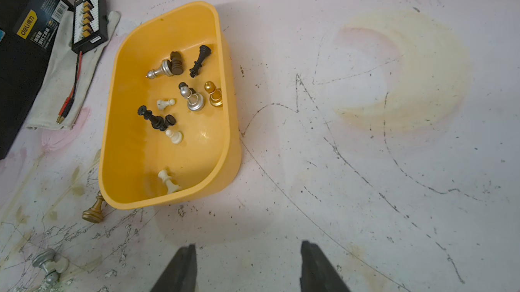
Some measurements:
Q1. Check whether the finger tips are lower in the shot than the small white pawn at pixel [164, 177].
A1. yes

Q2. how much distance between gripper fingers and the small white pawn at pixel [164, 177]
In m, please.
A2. 0.251 m

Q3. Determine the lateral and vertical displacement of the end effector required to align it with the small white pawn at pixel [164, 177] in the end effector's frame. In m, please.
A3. left by 0.101 m; down by 0.125 m

